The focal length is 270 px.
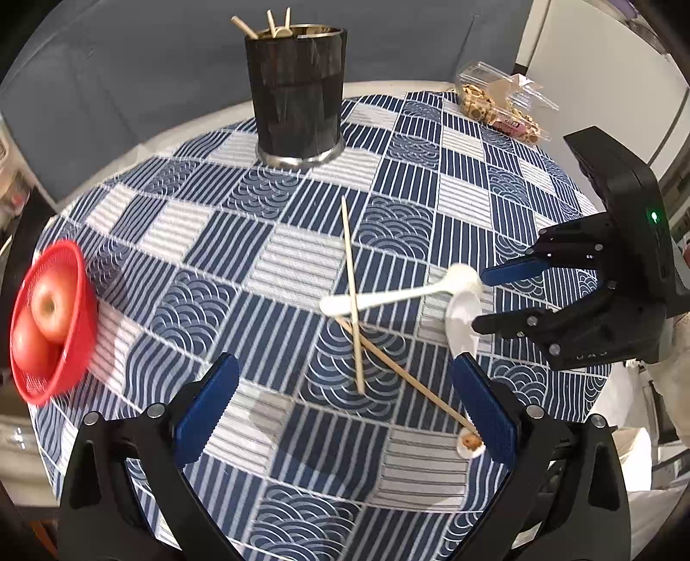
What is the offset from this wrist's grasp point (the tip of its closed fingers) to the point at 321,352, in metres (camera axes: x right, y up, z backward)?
(-0.017, -0.020, -0.068)

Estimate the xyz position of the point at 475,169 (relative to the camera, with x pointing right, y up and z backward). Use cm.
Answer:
(18.7, 15.9, -32.3)

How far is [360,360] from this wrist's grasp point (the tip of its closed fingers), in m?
0.061

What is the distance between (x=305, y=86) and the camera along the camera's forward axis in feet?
0.668

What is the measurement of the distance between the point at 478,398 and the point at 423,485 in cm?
13.2

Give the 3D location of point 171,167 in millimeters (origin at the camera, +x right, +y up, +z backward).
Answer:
(-243, 159, -290)

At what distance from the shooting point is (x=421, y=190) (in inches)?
11.32

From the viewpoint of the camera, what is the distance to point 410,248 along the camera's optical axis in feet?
0.813

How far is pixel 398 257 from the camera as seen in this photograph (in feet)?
0.796

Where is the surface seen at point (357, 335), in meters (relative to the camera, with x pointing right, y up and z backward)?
(0.010, -0.041, -0.195)

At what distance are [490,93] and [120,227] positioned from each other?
72.9 cm

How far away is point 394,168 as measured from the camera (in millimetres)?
303

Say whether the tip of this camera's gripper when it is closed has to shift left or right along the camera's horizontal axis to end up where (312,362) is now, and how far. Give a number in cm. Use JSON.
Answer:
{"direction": "left", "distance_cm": 2.5}

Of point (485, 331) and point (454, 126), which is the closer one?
point (485, 331)

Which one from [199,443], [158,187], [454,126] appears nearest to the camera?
[199,443]

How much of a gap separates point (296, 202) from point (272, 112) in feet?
0.337

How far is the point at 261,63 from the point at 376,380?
11.77 inches

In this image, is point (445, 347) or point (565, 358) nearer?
point (565, 358)

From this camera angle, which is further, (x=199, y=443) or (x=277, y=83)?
(x=277, y=83)

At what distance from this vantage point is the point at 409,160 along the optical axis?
1.027 ft

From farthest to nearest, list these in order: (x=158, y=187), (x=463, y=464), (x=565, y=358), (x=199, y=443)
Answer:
(x=158, y=187) > (x=463, y=464) > (x=565, y=358) > (x=199, y=443)

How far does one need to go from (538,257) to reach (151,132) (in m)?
0.557

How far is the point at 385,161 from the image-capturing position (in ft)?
1.012

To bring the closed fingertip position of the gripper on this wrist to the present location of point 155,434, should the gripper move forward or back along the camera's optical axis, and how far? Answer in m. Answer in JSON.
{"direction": "back", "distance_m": 0.079}

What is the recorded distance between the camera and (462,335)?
204mm

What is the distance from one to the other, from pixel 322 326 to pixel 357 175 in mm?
182

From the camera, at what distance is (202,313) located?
204mm
